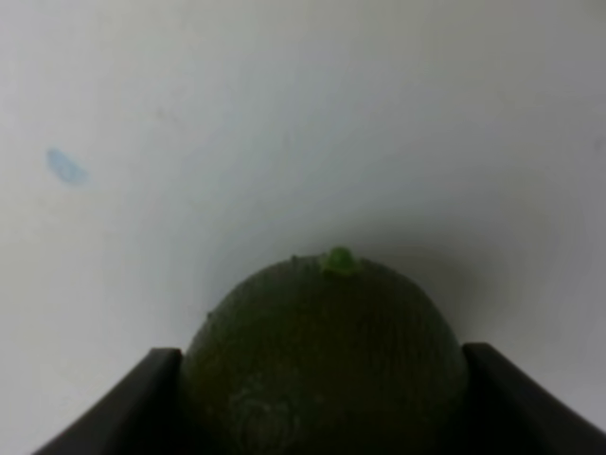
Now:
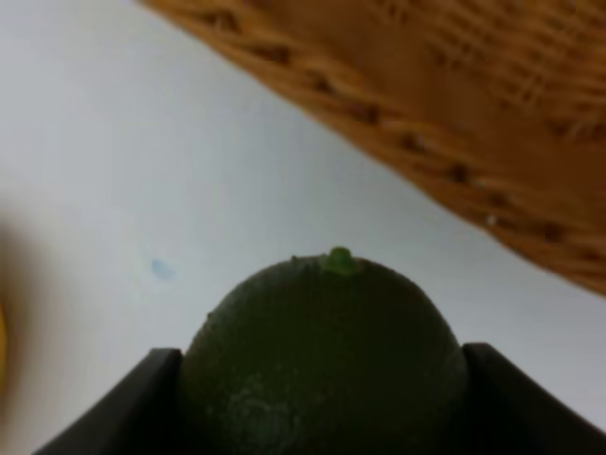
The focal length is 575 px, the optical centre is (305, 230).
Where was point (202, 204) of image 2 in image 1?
[155, 112]
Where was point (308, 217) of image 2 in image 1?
[325, 138]
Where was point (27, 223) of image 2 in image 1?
out of view
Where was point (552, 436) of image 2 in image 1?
on the gripper
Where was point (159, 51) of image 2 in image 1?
out of view
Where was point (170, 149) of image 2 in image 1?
[101, 16]
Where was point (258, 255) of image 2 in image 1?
[245, 197]
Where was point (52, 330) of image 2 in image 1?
out of view
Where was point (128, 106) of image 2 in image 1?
out of view
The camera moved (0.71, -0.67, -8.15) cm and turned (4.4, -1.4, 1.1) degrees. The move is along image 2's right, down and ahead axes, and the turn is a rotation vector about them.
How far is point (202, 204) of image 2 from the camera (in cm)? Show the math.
Same point in image 1: (155, 112)
Lens distortion: small
Corrected for the turn = (155, 112) rotated by (-4.4, 1.4, -1.1) degrees = (170, 161)
Parallax in y = 161 − 204 = -43 px
Pixels from centre = 161 − 230 = -69 px
Depth = (focal length × move down − pixels from centre × move ahead) / parallax = (575 × (-0.67) − (-69) × (-8.15)) / (-43) = (-385.25 − 562.35) / (-43) = -947.6 / (-43) = 22.0 cm
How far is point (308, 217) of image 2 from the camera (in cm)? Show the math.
Same point in image 1: (325, 138)
Lens distortion: small
Corrected for the turn = (325, 138) rotated by (-4.4, 1.4, -1.1) degrees = (338, 182)
Parallax in y = 182 − 217 = -35 px
Pixels from centre = 182 − 230 = -48 px
Depth = (focal length × move down − pixels from centre × move ahead) / parallax = (575 × (-0.67) − (-48) × (-8.15)) / (-35) = (-385.25 − 391.2) / (-35) = -776.45 / (-35) = 22.2 cm
